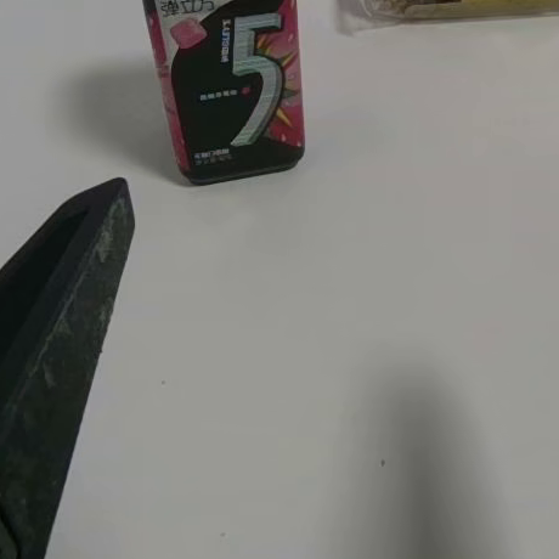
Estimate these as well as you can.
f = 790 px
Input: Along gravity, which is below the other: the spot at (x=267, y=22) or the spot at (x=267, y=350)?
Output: The spot at (x=267, y=350)
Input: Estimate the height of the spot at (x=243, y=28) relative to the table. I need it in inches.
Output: 2.3 inches
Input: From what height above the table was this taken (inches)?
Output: 7.0 inches
